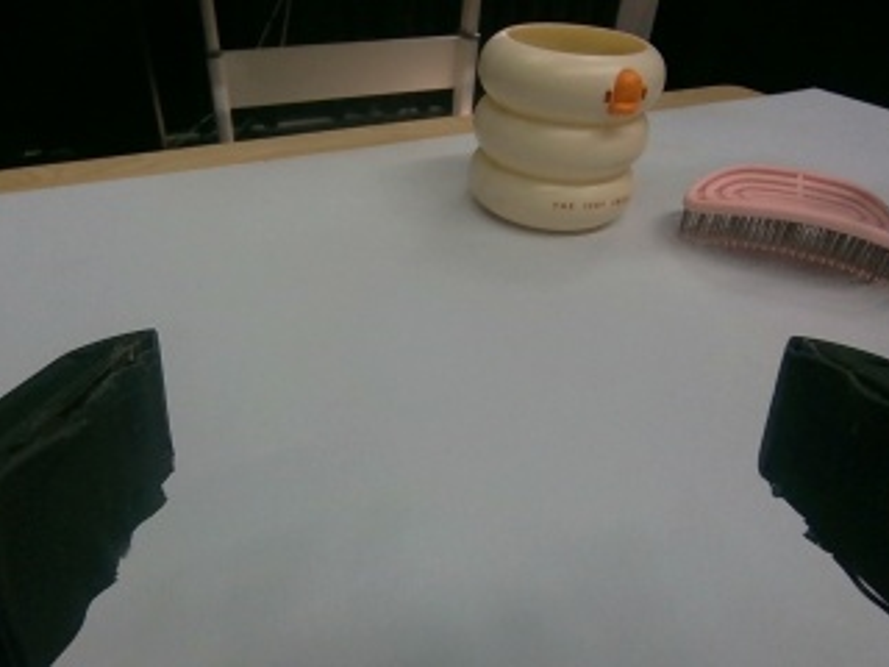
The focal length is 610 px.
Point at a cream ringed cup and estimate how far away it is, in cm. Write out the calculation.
Pixel: (570, 134)
Edges: (473, 117), (644, 137)
Apparent span = sqrt((644 - 473)^2 + (137 - 117)^2) = 172 px
Real span: about 9.7 cm
Depth = focal length * real span / apparent span = 610 * 9.7 / 172 = 34.4 cm
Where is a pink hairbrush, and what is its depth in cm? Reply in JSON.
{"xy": [793, 209], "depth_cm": 32.7}
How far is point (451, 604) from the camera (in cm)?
17.7
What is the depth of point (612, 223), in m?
0.374
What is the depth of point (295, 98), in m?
1.694
